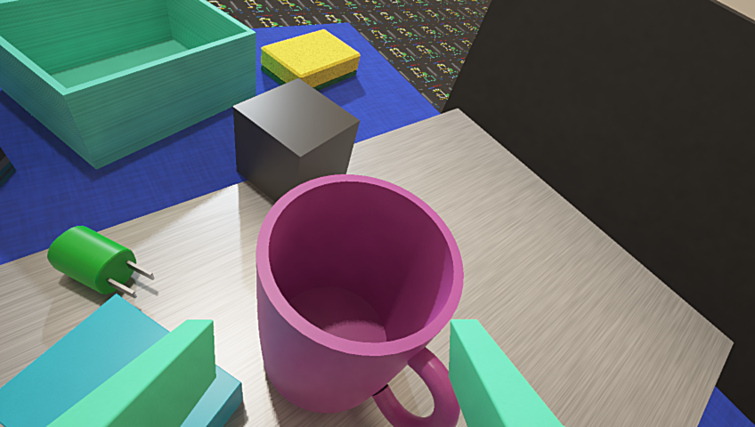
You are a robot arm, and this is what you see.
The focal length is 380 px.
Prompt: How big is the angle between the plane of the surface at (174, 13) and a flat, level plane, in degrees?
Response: 90

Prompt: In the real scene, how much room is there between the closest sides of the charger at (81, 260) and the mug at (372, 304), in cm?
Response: 6

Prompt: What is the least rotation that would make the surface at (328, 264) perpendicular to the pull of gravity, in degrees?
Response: 87

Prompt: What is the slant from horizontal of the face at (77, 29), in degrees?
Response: 90

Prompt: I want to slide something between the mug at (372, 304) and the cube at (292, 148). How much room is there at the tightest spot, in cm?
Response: 5

